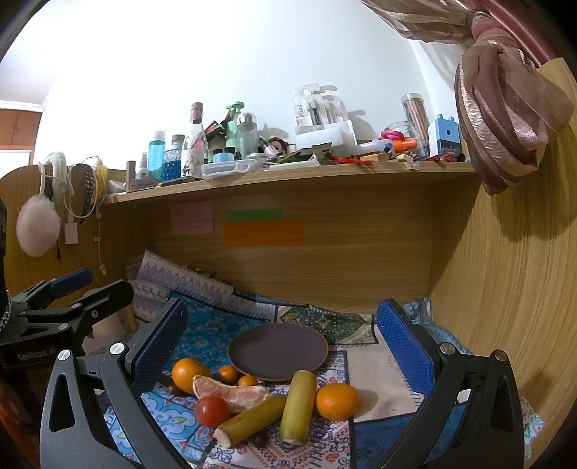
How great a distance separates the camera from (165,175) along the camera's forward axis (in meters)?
0.385

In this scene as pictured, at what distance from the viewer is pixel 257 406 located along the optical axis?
0.232 m

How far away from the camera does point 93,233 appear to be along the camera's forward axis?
38.8 centimetres

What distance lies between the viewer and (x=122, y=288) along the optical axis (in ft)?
0.397

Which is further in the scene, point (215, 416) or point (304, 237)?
point (304, 237)

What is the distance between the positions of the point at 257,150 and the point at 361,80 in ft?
1.139

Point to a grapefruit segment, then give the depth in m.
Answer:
(231, 391), 0.262 m

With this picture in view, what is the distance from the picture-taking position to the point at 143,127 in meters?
0.600

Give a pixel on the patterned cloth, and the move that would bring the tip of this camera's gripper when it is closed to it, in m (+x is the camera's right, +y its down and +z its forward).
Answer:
(375, 364), offset (0.172, 0.198, 0.211)

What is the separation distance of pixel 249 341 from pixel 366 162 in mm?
410

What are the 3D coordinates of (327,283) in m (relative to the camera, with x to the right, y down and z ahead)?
(0.109, 0.107, 0.525)

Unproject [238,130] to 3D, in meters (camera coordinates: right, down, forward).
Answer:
(-0.092, -0.224, 0.417)

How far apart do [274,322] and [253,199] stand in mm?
308

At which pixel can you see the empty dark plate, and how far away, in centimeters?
(278, 355), 39.9 centimeters

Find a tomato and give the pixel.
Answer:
[213, 410]

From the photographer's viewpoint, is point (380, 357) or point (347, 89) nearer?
point (380, 357)

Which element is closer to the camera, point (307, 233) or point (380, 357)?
point (380, 357)

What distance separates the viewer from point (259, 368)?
0.356m

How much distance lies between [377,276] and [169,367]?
0.498 m

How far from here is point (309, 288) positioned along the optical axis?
21.16 inches

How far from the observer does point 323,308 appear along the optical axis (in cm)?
51.5
